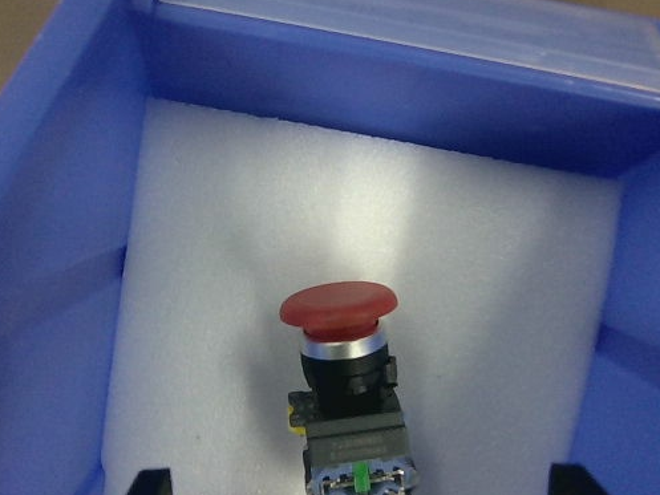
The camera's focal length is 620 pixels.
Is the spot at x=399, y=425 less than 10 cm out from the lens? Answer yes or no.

No

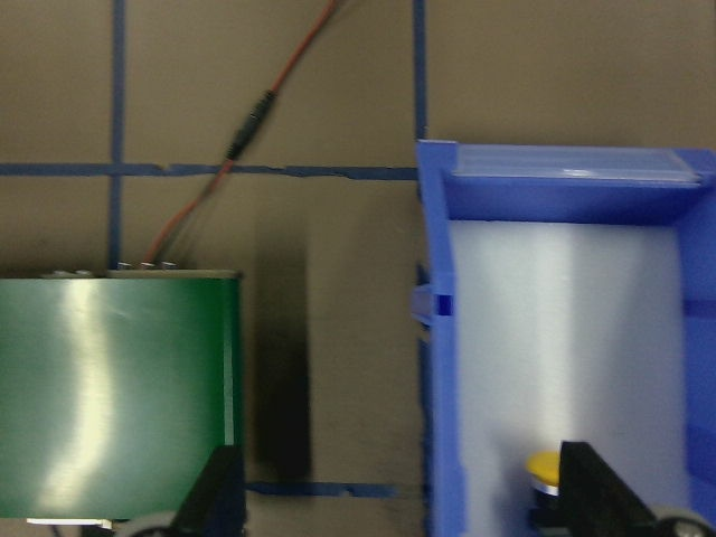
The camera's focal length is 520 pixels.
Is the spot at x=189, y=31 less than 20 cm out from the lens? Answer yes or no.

No

